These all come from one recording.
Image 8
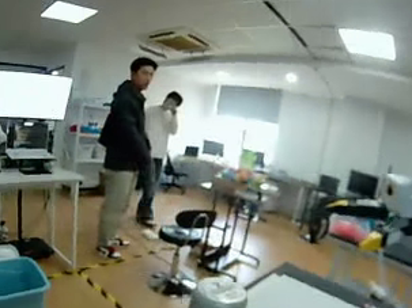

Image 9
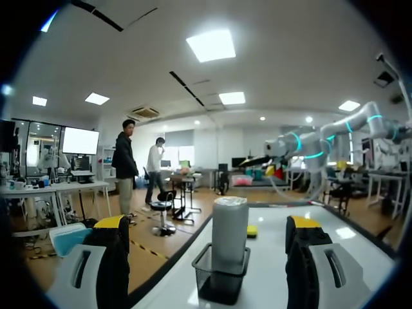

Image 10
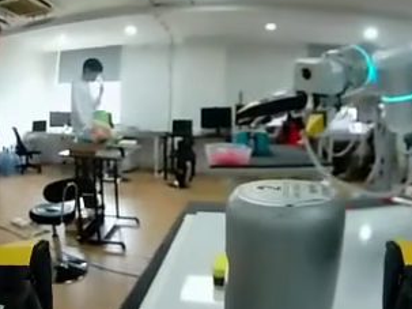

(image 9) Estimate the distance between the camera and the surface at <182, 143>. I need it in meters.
Approximately 5.41 meters.
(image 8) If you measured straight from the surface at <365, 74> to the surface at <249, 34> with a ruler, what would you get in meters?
Somewhere around 1.65 meters.
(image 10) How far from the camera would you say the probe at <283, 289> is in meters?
Depth: 0.09 meters.
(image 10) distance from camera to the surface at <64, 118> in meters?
Close to 4.88 meters.
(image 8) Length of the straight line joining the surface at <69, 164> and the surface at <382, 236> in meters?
Around 4.66 meters.
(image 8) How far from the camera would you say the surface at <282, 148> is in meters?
Close to 5.10 meters.
